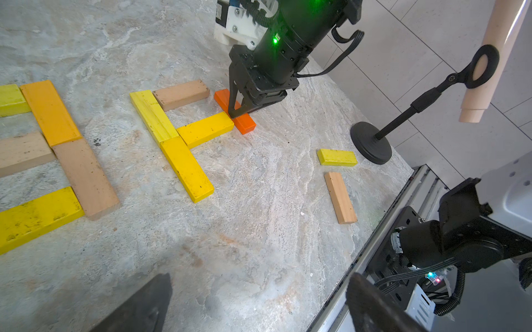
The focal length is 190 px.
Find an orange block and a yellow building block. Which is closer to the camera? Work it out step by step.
Orange block: at (244, 123), depth ~ 32.2 cm
Yellow building block: at (202, 130), depth ~ 28.2 cm
Comparison: 28.2 < 32.2
Closer to the camera: yellow building block
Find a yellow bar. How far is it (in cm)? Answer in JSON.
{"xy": [331, 157], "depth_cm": 36.9}
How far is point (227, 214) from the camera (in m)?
0.250
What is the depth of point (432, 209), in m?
0.415
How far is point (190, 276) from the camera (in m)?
0.203
